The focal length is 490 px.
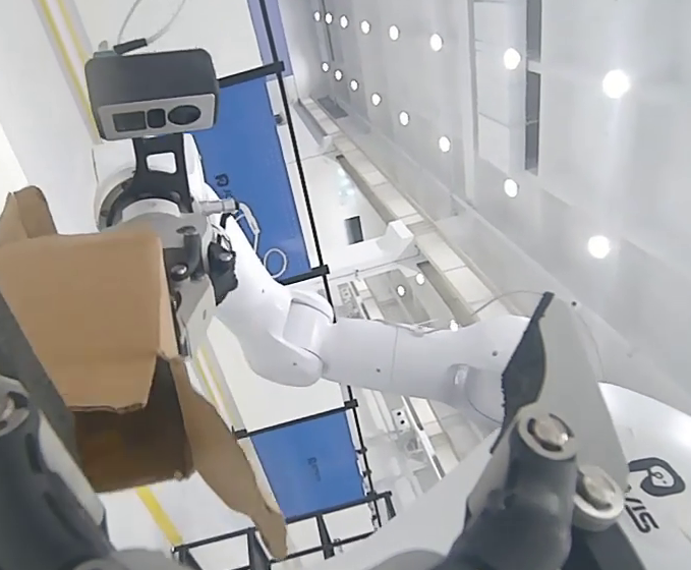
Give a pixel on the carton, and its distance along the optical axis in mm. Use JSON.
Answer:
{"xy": [90, 318], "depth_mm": 172}

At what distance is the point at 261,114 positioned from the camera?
115.96 inches

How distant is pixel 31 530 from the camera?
0.058 m

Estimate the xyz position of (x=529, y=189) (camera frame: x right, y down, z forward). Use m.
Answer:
(1.968, -1.024, 5.442)

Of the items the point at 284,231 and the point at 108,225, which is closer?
the point at 108,225

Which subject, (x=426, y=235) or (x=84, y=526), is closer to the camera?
(x=84, y=526)

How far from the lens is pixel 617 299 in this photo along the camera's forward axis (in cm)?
488.1

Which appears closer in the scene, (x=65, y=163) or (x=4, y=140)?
(x=4, y=140)

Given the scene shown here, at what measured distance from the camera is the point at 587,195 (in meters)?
4.805

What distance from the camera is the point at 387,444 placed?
5.546 meters

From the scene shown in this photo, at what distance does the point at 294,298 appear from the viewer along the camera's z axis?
21.82 inches

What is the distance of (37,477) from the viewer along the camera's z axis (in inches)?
2.51

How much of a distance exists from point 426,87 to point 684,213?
350.3 cm

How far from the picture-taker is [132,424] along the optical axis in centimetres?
20.1

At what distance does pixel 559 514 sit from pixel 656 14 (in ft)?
15.418

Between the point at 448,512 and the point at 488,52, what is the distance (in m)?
5.746

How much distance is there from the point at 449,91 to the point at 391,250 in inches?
83.96

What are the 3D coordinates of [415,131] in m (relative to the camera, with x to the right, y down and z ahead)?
(0.973, -2.133, 6.881)
